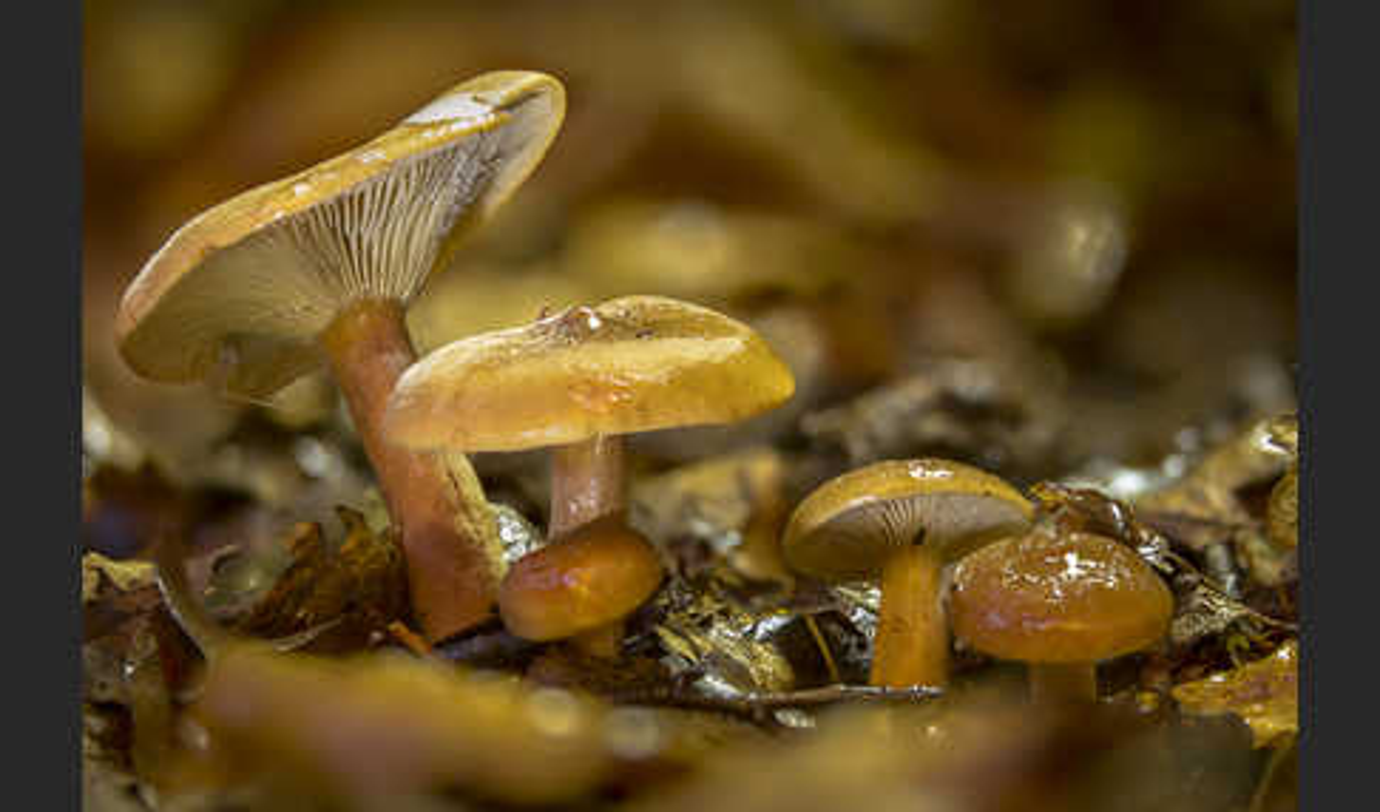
Estimate the actual length of the mushroom stem near 415,478. No need to be exact.
About 4 centimetres
What's the as-the-crow-flies distance from the dead leaf near 1250,694 to the mushroom near 356,299? No need to be exact.
About 11 centimetres
